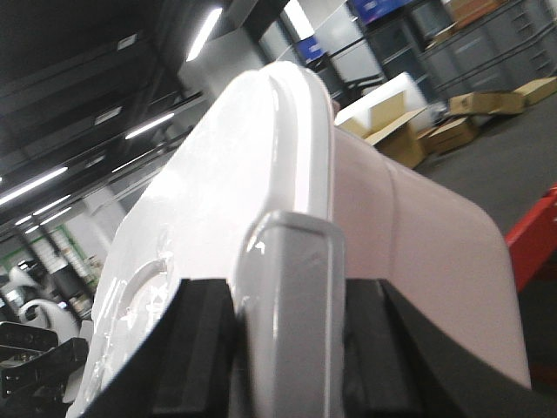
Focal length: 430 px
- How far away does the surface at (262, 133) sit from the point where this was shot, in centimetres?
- Roughly 14.9 cm
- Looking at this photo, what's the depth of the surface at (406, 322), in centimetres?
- Roughly 8.8 cm
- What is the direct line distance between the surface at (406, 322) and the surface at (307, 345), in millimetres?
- Roughly 21 mm
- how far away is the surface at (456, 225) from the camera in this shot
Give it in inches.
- Roughly 7.7 in
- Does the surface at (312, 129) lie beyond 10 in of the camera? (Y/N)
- N
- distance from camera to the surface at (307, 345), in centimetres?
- Roughly 9.0 cm
